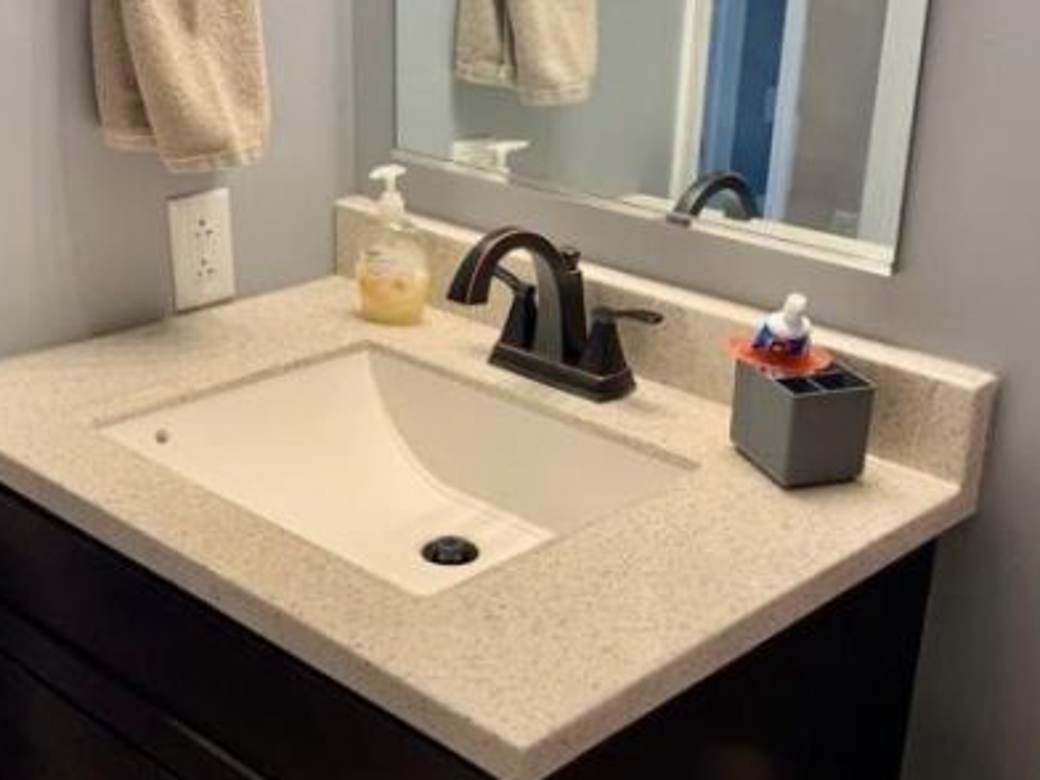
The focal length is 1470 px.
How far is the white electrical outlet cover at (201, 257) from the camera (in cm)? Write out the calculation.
Opposite edges: (198, 192), (205, 307)
True size ≈ 11.5 cm
Size in the image = √((205 - 198)² + (307 - 192)²) = 115 px
Depth = focal length × true size / size in the image = 1470 × 11.5 / 115 = 147.0 cm
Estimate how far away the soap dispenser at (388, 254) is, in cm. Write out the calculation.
Opposite edges: (393, 164), (392, 326)
True size ≈ 16.2 cm
Size in the image = √((393 - 392)² + (326 - 164)²) = 162 px
Depth = focal length × true size / size in the image = 1470 × 16.2 / 162 = 147.0 cm
